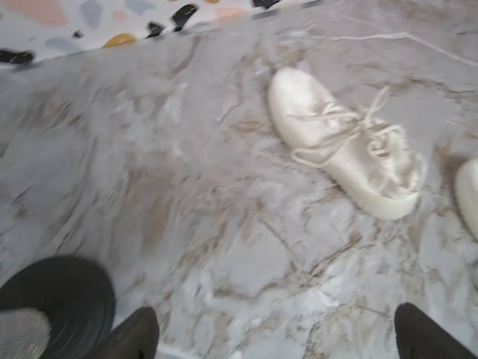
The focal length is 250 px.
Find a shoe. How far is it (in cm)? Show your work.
Position in the image: (346, 142)
Edges: (274, 76), (422, 182)
Size in pixels = √((422 - 274)² + (182 - 76)²) = 182 px
Actual size ≈ 22.2 cm
Distance = focal length × actual size / size in pixels = 250 × 22.2 / 182 = 30.5 cm
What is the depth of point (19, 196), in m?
0.279
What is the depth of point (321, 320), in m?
0.261
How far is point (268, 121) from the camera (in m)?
0.348
